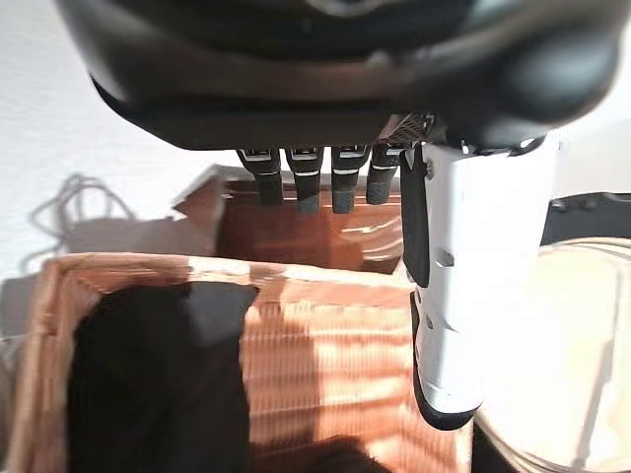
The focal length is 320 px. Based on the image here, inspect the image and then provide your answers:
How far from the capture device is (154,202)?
0.555 meters

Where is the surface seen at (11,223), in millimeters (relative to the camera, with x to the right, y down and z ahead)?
(-459, -10, 462)

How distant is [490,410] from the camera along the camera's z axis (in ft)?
1.266

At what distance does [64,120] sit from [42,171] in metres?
0.093

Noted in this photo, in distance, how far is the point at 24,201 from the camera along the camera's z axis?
472 millimetres

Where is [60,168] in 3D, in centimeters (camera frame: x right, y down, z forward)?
(-41.8, -9.7, 50.1)

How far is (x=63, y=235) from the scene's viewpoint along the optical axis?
0.488 m

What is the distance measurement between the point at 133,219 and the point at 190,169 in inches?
5.20

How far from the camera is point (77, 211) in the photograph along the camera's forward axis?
0.501m

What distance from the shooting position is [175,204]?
0.569 meters

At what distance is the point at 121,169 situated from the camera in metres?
0.541

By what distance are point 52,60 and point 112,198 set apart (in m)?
0.252

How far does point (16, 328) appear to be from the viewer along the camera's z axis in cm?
44.7

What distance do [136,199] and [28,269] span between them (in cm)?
17.7

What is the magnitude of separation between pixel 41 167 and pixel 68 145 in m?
0.051

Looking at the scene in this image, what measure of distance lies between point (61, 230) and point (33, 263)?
0.060m

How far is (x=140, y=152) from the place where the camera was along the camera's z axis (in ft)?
1.836

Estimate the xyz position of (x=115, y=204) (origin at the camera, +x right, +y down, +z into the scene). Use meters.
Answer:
(-0.347, -0.043, 0.528)
